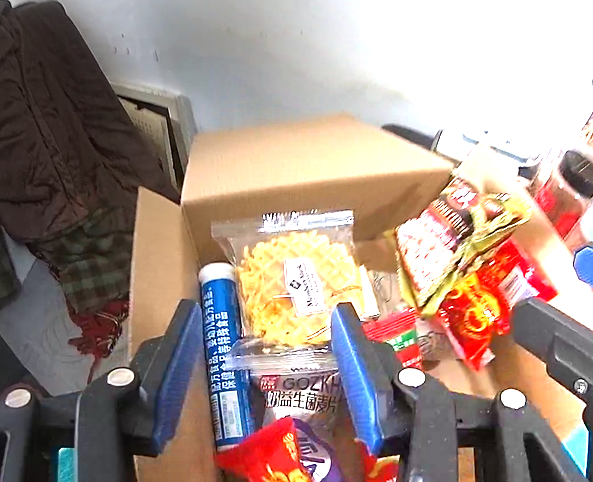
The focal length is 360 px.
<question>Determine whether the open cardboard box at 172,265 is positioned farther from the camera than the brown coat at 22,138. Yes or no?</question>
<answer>No</answer>
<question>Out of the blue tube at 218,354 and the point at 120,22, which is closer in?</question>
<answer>blue tube at 218,354</answer>
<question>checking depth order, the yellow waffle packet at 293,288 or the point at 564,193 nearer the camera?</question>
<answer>yellow waffle packet at 293,288</answer>
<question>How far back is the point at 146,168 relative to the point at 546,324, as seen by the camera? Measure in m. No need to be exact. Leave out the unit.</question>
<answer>0.59</answer>
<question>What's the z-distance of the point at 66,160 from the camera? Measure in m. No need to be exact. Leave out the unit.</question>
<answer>0.53</answer>
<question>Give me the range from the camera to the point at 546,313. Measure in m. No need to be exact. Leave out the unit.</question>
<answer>0.09</answer>
